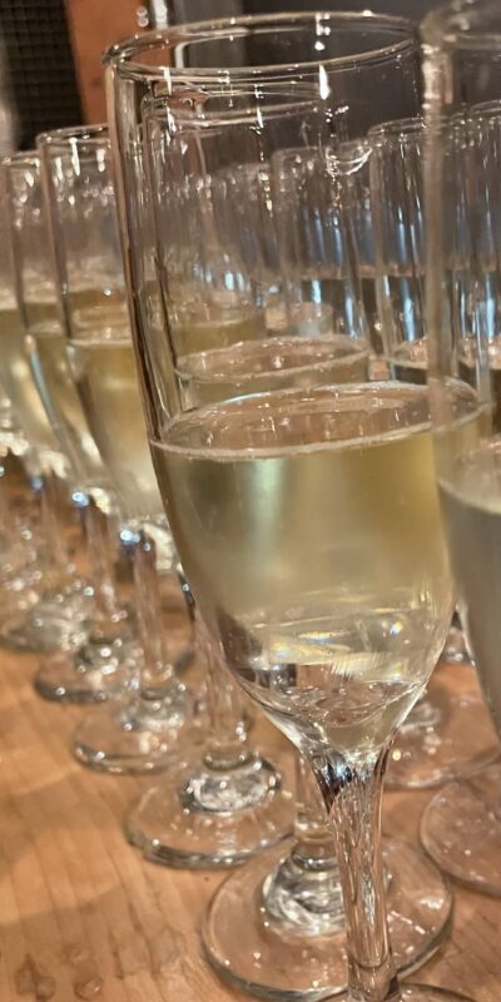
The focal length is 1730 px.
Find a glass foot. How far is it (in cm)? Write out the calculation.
Pixel: (317, 924)
Edge pixels: (204, 947), (450, 902)
Apparent span = √((450 − 204)² + (947 − 902)²) = 250 px
True span ≈ 6.0 cm
Depth = focal length × true span / apparent span = 1730 × 6.0 / 250 = 41.5 cm
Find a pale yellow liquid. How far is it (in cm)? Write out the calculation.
Pixel: (315, 551)
Edge pixels: (272, 393), (370, 747)
Apparent span = √((370 − 272)² + (747 − 393)²) = 367 px
True span ≈ 7.0 cm
Depth = focal length × true span / apparent span = 1730 × 7.0 / 367 = 33.0 cm
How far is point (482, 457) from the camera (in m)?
0.28
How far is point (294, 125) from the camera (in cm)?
35.4
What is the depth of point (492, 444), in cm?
28.0
